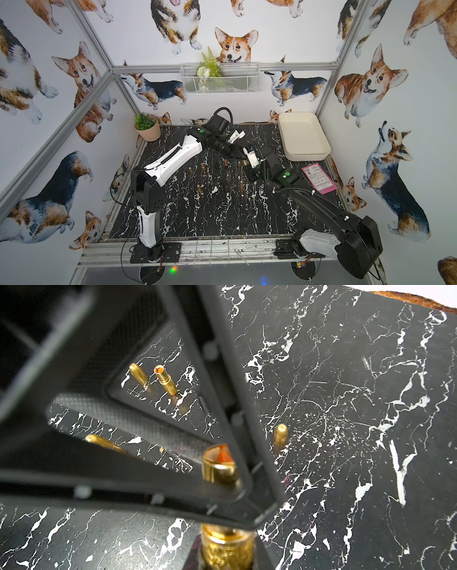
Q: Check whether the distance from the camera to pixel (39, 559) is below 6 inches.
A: No.
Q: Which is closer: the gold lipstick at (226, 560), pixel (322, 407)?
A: gold lipstick at (226, 560)
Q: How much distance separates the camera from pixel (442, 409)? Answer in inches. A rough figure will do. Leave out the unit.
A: 12
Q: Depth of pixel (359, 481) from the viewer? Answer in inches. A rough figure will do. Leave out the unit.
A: 11
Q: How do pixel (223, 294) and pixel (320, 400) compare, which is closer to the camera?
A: pixel (320, 400)
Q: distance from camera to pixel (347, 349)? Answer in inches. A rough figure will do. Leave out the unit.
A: 14
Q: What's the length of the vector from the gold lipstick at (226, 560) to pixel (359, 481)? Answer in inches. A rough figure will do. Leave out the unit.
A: 11
